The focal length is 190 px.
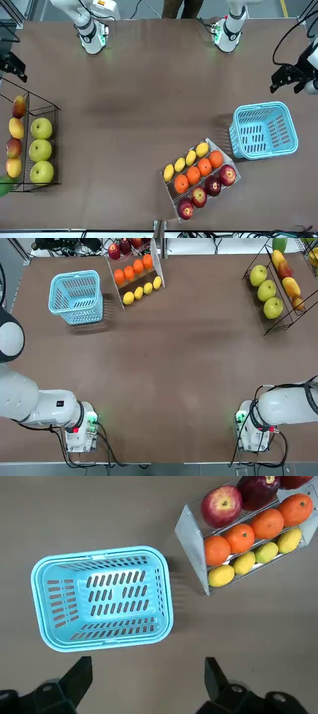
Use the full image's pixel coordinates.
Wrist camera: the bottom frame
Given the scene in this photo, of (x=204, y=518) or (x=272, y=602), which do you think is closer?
(x=204, y=518)

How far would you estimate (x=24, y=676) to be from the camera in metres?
0.65

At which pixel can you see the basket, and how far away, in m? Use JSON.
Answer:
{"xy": [102, 597], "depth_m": 0.631}

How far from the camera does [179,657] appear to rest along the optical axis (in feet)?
2.16

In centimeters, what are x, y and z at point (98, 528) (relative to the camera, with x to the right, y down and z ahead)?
(-19.5, -21.8, 60.6)

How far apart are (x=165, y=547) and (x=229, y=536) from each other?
209 mm

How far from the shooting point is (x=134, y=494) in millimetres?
597

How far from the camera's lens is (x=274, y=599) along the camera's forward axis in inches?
25.32

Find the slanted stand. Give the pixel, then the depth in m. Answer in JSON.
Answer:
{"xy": [191, 543], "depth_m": 0.499}

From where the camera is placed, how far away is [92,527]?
0.60 meters

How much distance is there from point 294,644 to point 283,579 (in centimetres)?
23.2

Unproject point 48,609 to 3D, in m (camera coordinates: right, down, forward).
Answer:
(-0.274, 0.031, 0.473)

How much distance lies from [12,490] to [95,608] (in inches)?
17.24

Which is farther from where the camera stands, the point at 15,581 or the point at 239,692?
the point at 15,581

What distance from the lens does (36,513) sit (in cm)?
59.7

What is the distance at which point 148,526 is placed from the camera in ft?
2.00

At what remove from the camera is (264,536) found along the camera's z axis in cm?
47.9

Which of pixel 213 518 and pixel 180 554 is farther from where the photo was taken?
pixel 180 554

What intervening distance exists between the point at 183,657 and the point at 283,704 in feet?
1.95
